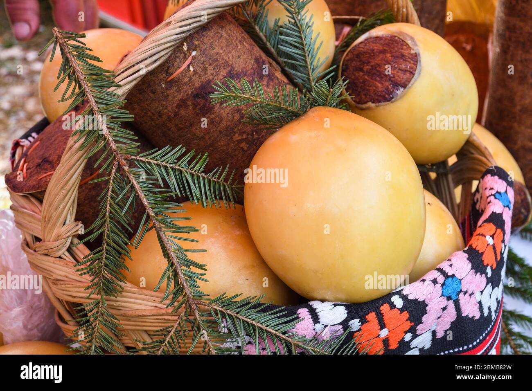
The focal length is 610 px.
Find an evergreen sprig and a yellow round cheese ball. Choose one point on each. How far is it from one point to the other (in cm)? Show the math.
Evergreen sprig: at (167, 228), depth ≈ 38.1 cm
Yellow round cheese ball: at (335, 206), depth ≈ 37.9 cm
Offset across the image ≈ 10.5 cm
Depth offset = 38.1 − 37.9 = 0.2 cm
Straight-line distance = √(offset across the image² + depth offset²) = √(10.5² + 0.2²) = 10.5 cm
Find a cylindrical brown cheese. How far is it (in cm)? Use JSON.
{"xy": [192, 99], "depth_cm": 45.3}
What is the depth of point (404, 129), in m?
0.498
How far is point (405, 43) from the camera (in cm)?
49.3
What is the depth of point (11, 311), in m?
0.510
